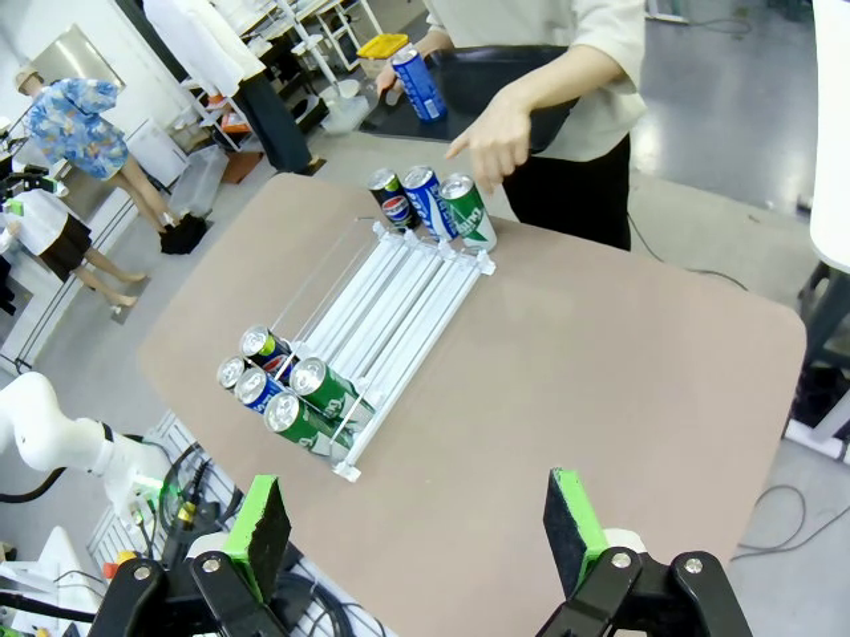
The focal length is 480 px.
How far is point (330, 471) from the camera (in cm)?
65.6
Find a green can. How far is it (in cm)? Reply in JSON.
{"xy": [314, 381], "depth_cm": 56.1}
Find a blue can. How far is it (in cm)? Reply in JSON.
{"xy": [420, 182], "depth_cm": 69.7}
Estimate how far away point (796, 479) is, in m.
1.068
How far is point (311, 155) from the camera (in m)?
2.727
